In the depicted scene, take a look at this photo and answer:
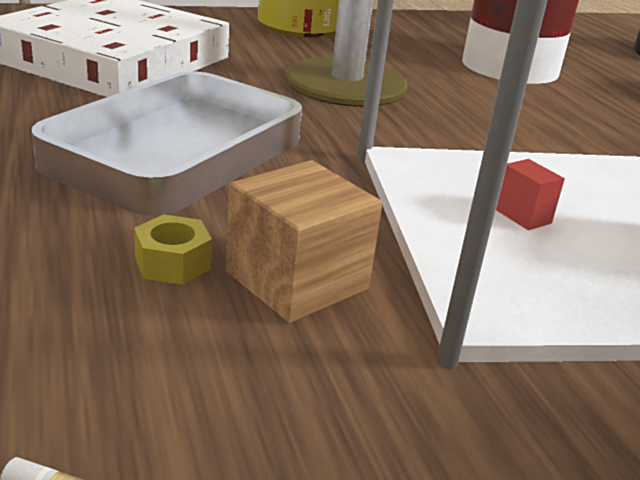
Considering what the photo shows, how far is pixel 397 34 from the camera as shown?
0.751m

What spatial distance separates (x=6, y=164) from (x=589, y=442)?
0.339 meters

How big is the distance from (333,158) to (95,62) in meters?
0.184

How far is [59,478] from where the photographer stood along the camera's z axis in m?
0.233

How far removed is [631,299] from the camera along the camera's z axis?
35.6cm

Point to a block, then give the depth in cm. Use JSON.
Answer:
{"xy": [529, 194], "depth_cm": 39.9}

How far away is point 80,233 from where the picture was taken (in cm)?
37.6

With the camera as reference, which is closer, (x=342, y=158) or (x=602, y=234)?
(x=602, y=234)

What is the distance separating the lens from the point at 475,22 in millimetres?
660

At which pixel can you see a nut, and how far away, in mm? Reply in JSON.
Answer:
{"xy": [172, 257], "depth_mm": 339}

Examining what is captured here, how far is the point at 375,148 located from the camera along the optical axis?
480 mm

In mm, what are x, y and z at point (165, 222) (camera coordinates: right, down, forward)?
(-74, -8, 360)

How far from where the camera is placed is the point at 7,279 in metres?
0.337

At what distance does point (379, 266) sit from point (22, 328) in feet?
0.550

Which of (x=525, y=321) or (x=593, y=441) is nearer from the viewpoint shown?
(x=593, y=441)

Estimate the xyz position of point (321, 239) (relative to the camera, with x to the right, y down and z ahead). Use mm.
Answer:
(1, 0, 317)

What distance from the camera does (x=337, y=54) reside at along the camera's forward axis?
58.5cm

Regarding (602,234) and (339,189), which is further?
(602,234)

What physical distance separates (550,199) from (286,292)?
165mm
